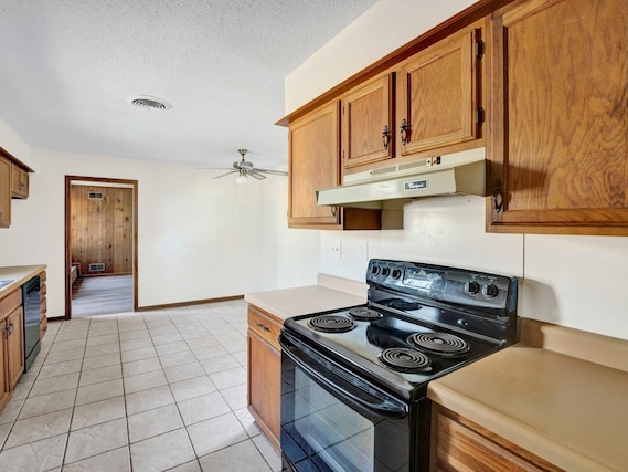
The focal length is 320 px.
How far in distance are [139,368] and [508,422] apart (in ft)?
10.1

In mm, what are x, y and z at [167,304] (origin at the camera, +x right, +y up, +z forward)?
(-2322, -1078, 5022)

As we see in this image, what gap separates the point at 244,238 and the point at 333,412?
4.69m

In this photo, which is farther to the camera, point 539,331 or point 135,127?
point 135,127

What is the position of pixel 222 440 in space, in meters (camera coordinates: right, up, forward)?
(-0.56, -1.25, 1.96)

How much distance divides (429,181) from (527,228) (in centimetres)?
32

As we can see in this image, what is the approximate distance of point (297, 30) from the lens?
1.72m

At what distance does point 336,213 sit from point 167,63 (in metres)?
1.42

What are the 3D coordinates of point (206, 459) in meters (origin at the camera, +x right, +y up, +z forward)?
(-0.61, -1.26, 1.80)

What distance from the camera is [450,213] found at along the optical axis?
1533mm

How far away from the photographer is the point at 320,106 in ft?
6.28

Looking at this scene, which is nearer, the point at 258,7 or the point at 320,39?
the point at 258,7

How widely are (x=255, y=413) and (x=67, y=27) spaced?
2.40m

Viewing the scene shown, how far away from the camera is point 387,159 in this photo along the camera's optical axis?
1473mm

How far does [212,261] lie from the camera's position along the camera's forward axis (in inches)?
212

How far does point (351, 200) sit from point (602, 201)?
0.82m

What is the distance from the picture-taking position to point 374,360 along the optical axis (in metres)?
1.09

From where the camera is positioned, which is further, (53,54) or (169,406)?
(169,406)

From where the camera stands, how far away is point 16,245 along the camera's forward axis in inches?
158

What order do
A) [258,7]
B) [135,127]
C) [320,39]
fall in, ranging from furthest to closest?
[135,127] → [320,39] → [258,7]

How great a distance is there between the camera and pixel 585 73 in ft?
2.91

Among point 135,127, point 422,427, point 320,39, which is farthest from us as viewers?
point 135,127

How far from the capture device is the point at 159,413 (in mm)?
2216
